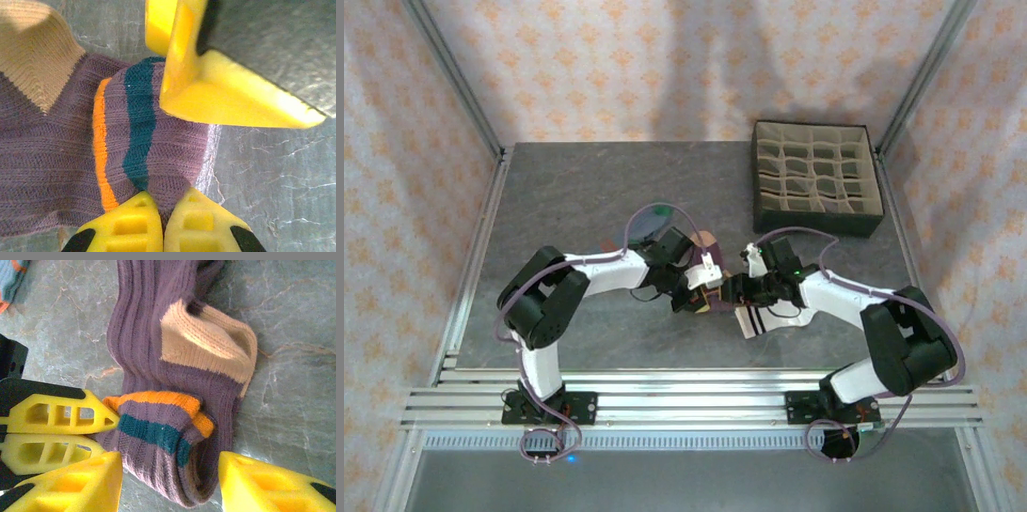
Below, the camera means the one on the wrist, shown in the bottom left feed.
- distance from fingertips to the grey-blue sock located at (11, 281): 307 millimeters
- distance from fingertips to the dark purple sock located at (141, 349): 65 millimeters
